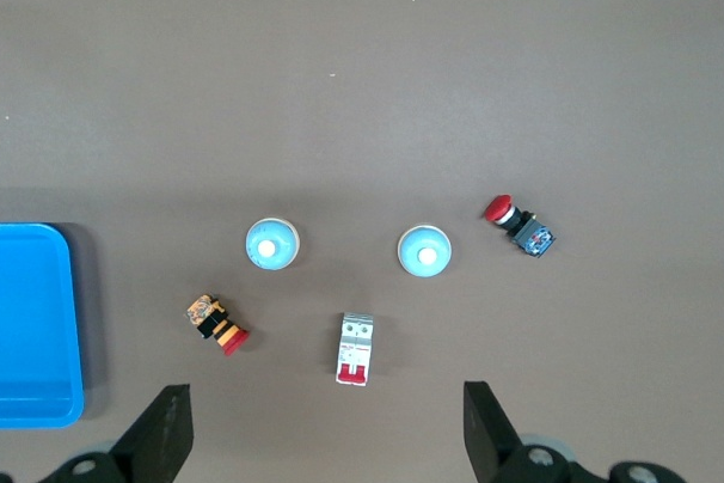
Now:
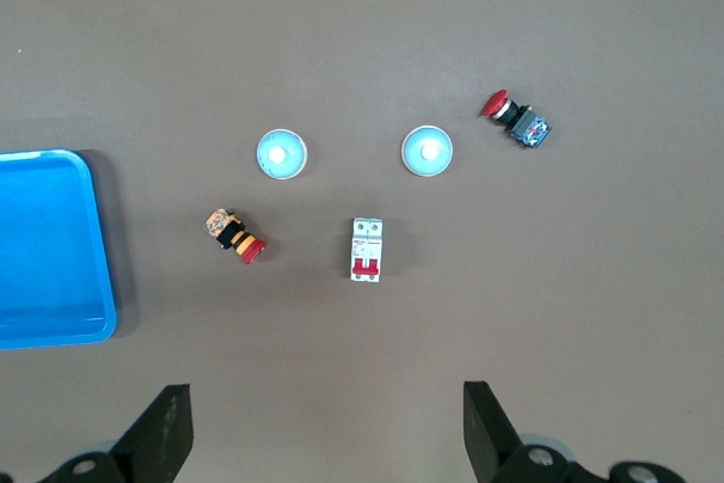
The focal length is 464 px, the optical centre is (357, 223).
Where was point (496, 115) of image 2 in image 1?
[499, 221]
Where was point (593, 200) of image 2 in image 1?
[595, 311]
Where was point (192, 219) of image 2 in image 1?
[174, 304]
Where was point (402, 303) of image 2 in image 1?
[389, 404]
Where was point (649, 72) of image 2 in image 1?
[658, 185]
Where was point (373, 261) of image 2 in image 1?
[360, 367]
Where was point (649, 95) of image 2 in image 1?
[657, 207]
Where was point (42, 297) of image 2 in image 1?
[7, 372]
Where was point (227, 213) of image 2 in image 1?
[211, 300]
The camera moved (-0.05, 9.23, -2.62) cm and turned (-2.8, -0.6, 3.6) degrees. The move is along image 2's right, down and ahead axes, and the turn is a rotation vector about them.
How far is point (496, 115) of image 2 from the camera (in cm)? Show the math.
Same point in image 1: (499, 221)
Lens distortion: small
Corrected for the turn = (499, 221) rotated by (2.8, 0.6, -3.6) degrees = (503, 189)
Parallax in y = 189 - 115 = 74 px
Pixels from centre = 189 - 223 = -34 px
Depth = (focal length * move down - pixels from centre * move ahead) / parallax = (464 * 9.23 - (-34) * (-2.62)) / 74 = (4282.72 - 89.08) / 74 = 4193.64 / 74 = 56.7 cm
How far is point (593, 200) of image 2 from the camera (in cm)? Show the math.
Same point in image 1: (595, 311)
Lens distortion: small
Corrected for the turn = (595, 311) rotated by (2.8, 0.6, -3.6) degrees = (604, 273)
Parallax in y = 273 - 200 = 73 px
Pixels from centre = 273 - 223 = 50 px
Depth = (focal length * move down - pixels from centre * move ahead) / parallax = (464 * 9.23 - 50 * (-2.62)) / 73 = (4282.72 - (-131)) / 73 = 4413.72 / 73 = 60.5 cm
